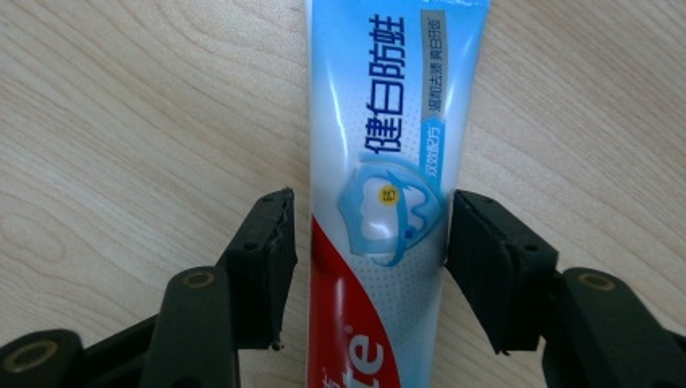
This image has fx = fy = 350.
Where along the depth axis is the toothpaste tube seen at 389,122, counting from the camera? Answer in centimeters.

8.4

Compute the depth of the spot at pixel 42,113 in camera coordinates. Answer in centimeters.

11.9

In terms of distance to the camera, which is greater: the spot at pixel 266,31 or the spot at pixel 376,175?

spot at pixel 266,31

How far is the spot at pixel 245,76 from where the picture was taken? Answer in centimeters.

11.8

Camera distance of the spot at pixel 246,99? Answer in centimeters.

11.9

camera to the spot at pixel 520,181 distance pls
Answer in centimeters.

12.1

